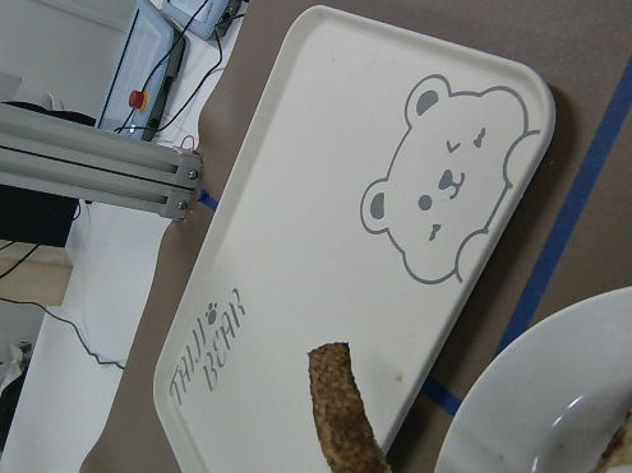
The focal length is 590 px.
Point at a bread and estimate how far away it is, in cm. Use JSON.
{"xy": [359, 465], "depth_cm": 15.7}
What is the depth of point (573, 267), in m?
0.272
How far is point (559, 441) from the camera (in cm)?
24.3
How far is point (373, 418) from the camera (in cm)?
34.7
